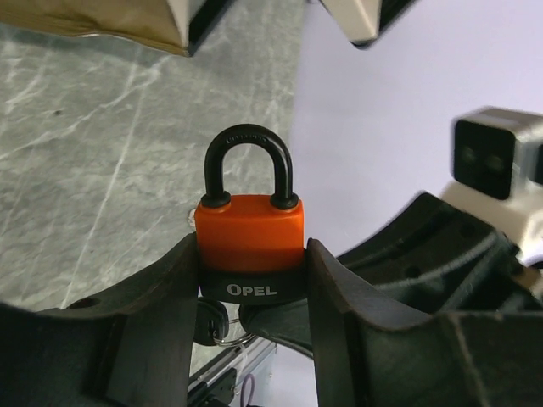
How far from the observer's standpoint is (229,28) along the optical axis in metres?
0.465

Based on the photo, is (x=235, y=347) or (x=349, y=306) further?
(x=235, y=347)

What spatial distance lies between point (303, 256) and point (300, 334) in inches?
1.91

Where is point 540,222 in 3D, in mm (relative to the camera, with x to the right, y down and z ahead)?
(140, 9, 170)

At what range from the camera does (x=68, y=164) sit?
29.5cm

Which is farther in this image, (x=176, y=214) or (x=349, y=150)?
(x=349, y=150)

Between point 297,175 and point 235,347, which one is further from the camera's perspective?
point 297,175

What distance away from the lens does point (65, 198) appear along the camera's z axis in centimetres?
29.9

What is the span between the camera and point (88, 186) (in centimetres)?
31.6

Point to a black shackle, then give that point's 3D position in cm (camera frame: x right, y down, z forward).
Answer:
[249,165], at (-3.7, -6.8, 57.1)

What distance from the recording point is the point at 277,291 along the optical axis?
0.130 metres

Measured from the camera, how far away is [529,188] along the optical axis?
0.543 feet

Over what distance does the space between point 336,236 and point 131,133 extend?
0.482 metres

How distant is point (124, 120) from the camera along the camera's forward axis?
33.9cm

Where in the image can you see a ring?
(228, 343)

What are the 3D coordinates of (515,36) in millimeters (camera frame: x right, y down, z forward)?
(402, -279, 540)

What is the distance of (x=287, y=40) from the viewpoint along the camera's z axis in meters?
0.619

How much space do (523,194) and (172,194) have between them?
356mm

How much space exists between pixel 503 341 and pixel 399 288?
0.128 meters
